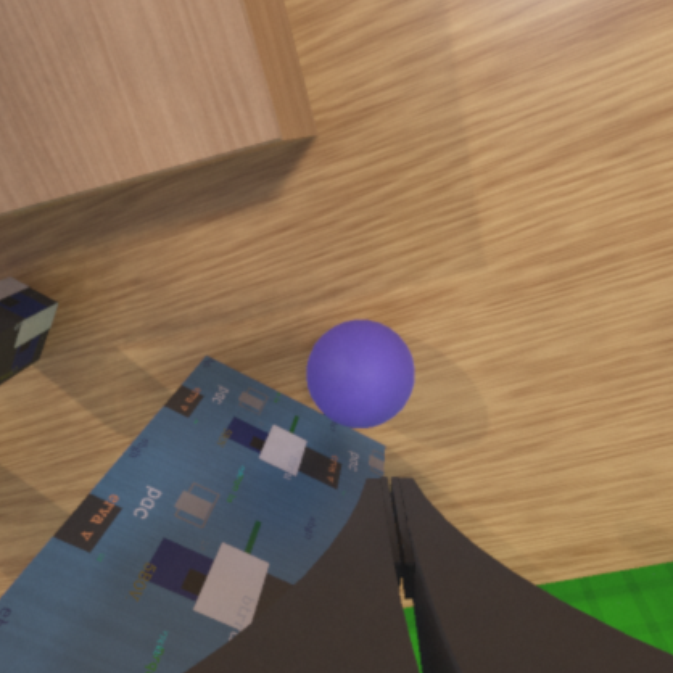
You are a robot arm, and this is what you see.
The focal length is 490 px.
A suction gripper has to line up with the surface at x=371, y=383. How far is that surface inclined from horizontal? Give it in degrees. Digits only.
23
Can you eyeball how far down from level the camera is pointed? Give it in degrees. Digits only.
65
